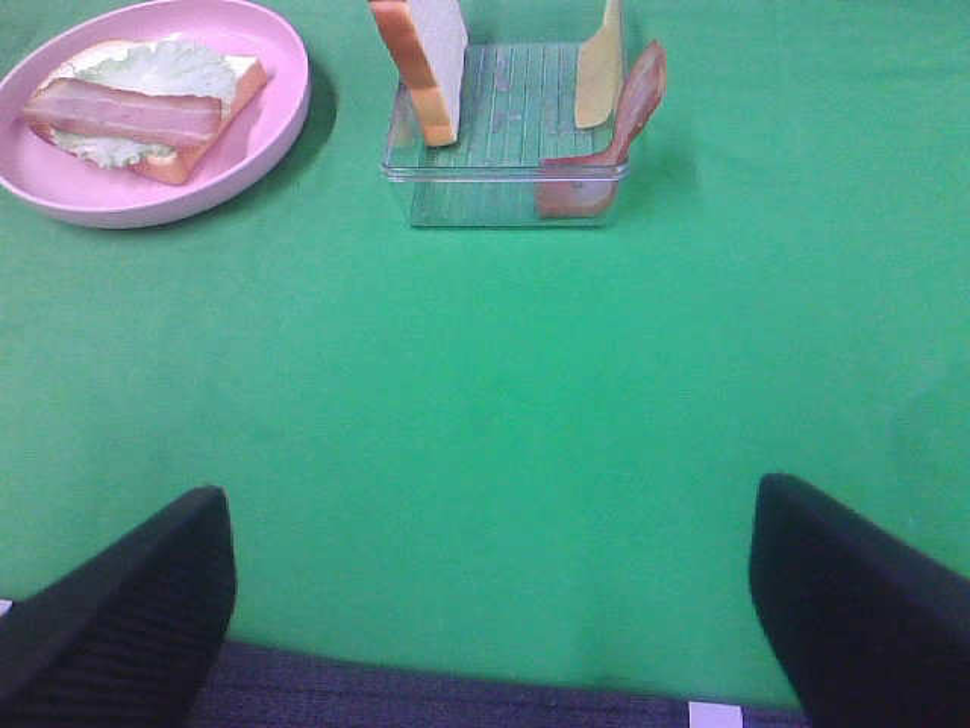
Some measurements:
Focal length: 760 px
In this picture, the bread @ (422, 31) is left of the gripper or right?
Answer: Left, that's it.
What is the distance between the camera and the bread @ (422, 31)?
Answer: 41.8 cm or so.
In which lateral direction, left or right, does the plate @ (79, 193) sit relative to the gripper?
Answer: That's left.
Teleop check: in the wrist view, should I jog up or down to line up with the bread @ (422, 31), and how far?
Answer: 8.0 cm up relative to the gripper axis.
How far is the plate @ (79, 193) in front of your fingers, counting only the direction they point?
Answer: Approximately 37.0 cm.
